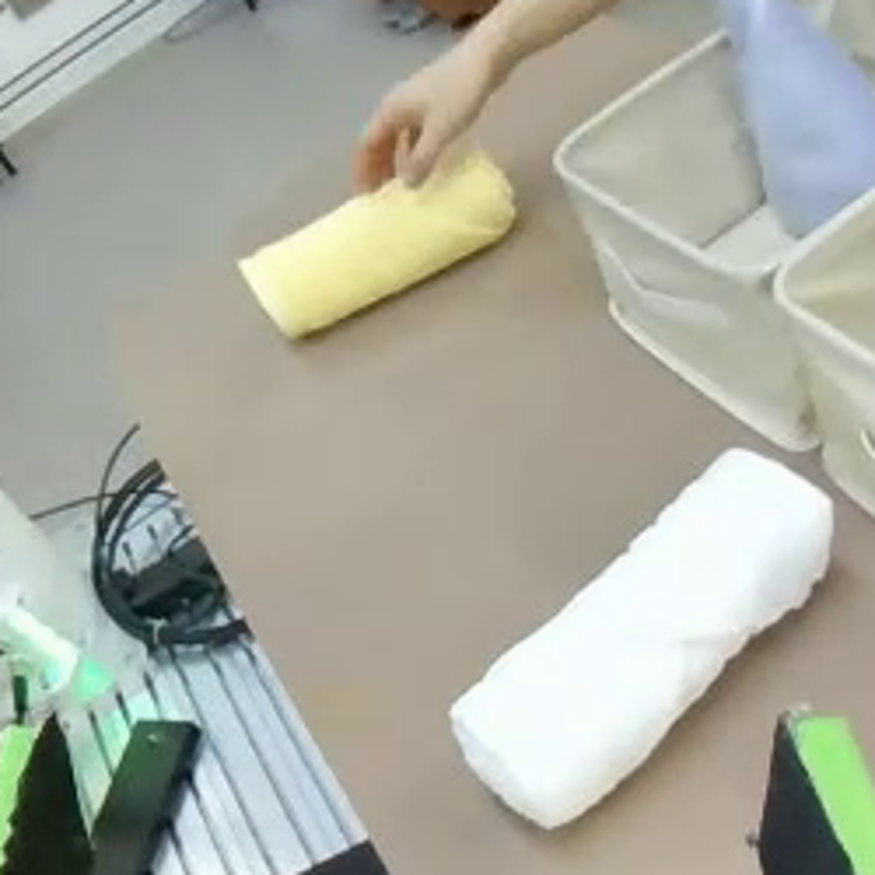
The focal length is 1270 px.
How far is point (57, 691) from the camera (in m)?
1.040
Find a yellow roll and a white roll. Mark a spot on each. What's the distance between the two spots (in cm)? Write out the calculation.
Yellow roll: pixel (390, 236), depth ≈ 96.9 cm
White roll: pixel (586, 691), depth ≈ 59.7 cm
Gap across the image ≈ 28.4 cm
Depth gap = 96.9 − 59.7 = 37.2 cm
Straight-line distance = √(gap across the image² + depth gap²) = √(28.4² + 37.2²) = 46.8 cm
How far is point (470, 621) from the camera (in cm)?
75.0
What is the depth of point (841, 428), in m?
0.651
